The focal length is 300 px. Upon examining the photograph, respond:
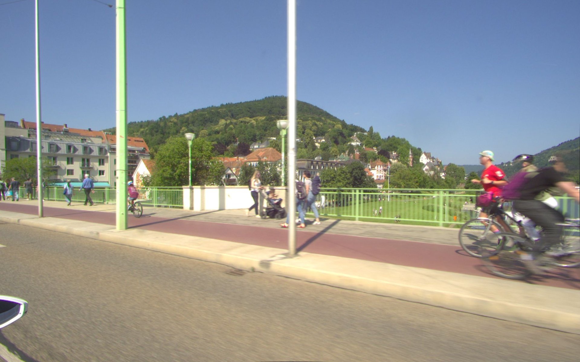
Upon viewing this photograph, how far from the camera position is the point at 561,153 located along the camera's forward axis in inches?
149

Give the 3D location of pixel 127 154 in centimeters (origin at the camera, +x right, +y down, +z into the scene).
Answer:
(-488, -93, 887)

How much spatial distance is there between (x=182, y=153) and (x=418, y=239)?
151 ft

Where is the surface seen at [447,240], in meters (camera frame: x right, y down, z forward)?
(3.59, 1.19, 6.77)

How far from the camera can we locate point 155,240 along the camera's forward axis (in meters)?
7.08

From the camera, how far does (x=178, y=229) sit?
852 centimetres

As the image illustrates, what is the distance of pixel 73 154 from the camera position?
68.3 metres

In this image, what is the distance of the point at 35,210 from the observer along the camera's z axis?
14698 millimetres

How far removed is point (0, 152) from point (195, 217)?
235 ft

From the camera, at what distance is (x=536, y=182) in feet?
12.7

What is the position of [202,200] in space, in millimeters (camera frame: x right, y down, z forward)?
(-4008, 616, 13524)

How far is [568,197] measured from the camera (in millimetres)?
3586

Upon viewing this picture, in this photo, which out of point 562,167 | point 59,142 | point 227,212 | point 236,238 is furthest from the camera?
point 59,142

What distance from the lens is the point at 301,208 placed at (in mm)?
8691

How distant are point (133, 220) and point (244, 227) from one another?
453 cm

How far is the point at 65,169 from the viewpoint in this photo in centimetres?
6719

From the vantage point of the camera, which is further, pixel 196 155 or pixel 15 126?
pixel 15 126

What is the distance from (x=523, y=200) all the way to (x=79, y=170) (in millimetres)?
83721

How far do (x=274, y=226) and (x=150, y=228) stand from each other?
368 centimetres

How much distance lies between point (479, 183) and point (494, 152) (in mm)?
654

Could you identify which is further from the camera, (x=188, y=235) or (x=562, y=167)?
(x=188, y=235)

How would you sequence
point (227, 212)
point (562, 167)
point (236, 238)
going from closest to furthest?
1. point (562, 167)
2. point (236, 238)
3. point (227, 212)
